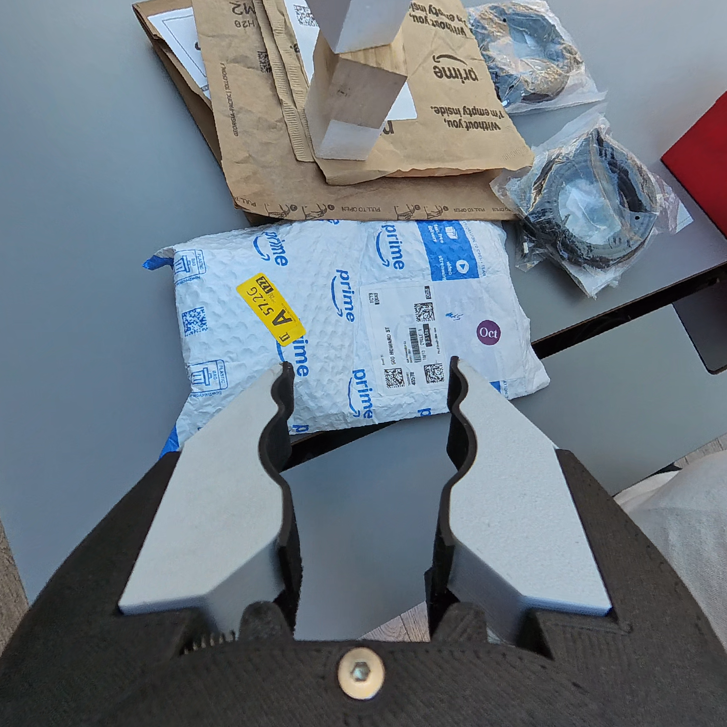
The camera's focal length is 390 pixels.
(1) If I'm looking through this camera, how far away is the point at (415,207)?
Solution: 15.6 inches
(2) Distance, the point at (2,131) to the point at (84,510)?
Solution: 13.8 inches
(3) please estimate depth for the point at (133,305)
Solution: 14.4 inches
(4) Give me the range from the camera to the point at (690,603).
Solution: 2.2 inches
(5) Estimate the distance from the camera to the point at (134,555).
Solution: 2.6 inches
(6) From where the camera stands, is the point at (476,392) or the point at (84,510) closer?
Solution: The point at (476,392)
